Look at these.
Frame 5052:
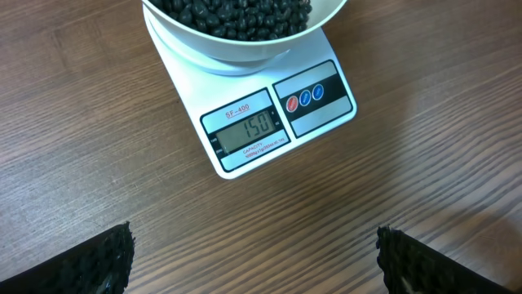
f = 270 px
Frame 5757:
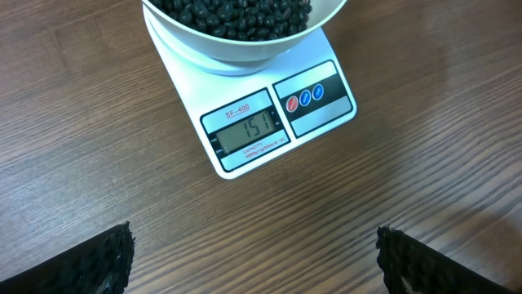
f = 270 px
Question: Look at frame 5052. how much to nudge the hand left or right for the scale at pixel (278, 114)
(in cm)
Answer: right: 1.6

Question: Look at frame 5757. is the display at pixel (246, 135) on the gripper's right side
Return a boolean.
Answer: False

